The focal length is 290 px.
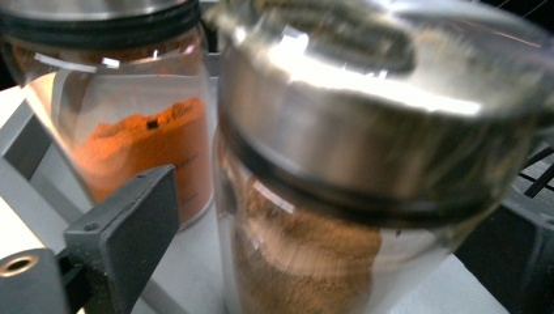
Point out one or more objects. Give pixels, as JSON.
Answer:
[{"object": "brown spice jar", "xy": [340, 216]}, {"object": "orange spice jar", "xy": [140, 140]}]

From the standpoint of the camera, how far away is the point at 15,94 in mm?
342

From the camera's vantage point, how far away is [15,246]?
8.62 inches

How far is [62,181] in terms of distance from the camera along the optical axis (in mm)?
261
